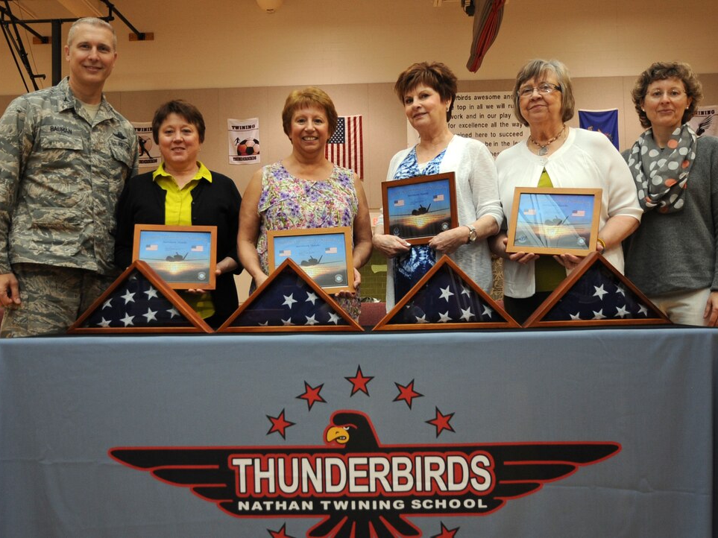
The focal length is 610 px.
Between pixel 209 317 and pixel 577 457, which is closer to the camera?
pixel 577 457

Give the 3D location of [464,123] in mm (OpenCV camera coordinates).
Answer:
(1637, -2254, 9354)

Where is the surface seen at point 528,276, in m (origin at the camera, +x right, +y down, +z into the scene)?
(0.58, 0.02, 2.09)

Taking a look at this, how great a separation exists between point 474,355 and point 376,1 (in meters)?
9.06

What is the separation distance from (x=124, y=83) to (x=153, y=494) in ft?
30.9

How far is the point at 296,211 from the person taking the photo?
7.41 ft

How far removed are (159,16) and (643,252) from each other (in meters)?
9.36

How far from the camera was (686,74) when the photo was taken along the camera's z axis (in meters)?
2.33

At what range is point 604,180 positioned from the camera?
215cm

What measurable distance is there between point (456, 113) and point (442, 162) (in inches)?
294

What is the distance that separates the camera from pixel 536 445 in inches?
60.0

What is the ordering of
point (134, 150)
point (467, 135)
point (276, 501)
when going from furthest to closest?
point (467, 135) → point (134, 150) → point (276, 501)

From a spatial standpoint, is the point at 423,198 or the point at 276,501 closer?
the point at 276,501

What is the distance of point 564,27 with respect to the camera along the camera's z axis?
9342mm

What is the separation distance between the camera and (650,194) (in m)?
2.25

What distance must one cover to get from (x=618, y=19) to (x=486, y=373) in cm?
954

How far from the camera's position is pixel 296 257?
1884 millimetres

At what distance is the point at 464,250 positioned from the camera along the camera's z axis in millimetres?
2206

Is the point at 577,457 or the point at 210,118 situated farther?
the point at 210,118

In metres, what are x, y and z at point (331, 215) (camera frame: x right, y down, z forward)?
(-0.10, -0.20, 2.26)

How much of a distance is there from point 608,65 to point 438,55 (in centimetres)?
260

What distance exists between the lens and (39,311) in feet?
7.12

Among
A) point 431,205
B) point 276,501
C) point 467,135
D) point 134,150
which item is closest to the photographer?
point 276,501
